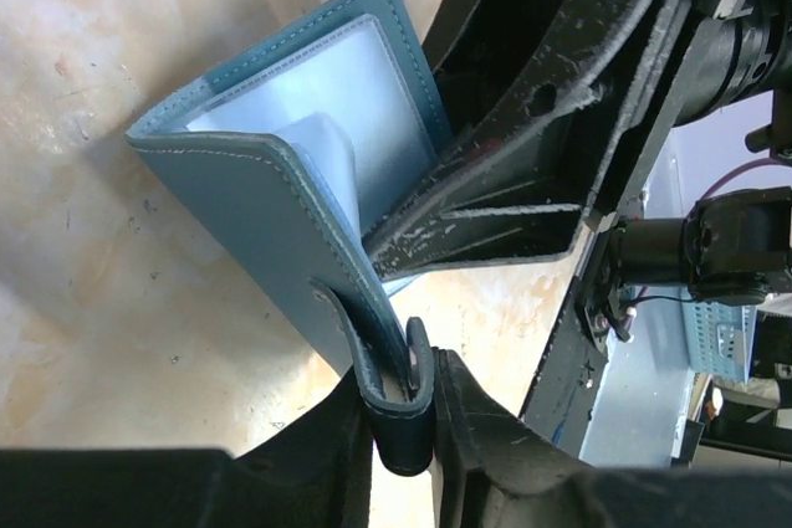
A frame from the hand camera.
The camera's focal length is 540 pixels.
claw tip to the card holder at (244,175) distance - 6.6 centimeters.
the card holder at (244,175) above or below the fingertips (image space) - Above.
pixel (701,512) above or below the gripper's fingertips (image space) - Below.
